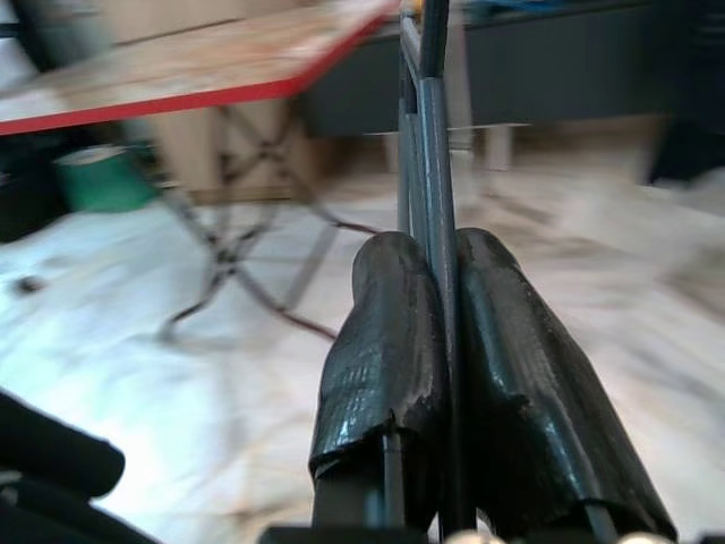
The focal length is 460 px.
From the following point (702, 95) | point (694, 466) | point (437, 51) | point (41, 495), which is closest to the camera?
point (437, 51)

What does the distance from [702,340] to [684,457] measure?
291 mm

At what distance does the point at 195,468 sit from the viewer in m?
0.934

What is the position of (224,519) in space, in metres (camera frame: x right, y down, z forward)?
(-0.256, 0.475, 0.846)

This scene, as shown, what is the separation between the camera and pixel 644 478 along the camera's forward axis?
6.1 cm

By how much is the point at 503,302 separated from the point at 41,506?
13.33 inches

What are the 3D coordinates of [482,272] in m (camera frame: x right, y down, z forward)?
(0.020, 0.001, 0.075)

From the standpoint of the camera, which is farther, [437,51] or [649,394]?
[649,394]

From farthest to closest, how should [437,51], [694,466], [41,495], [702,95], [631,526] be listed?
1. [702,95]
2. [694,466]
3. [41,495]
4. [437,51]
5. [631,526]

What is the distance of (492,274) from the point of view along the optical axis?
7.4 cm

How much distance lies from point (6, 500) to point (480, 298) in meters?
0.325

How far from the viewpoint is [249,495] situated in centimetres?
87.4

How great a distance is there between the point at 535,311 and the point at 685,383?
1.070m

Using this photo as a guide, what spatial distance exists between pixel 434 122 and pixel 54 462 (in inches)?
13.53

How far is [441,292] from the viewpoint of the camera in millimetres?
75

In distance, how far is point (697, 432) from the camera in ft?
2.742

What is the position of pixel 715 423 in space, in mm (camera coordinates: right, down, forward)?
(654, 295, 842)

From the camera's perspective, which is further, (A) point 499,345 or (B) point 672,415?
(B) point 672,415

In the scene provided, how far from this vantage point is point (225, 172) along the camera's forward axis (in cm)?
94.5

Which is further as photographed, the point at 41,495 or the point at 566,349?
the point at 41,495

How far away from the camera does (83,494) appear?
1.057 feet

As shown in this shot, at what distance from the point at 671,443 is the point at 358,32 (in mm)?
920

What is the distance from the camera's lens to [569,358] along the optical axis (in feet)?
0.197
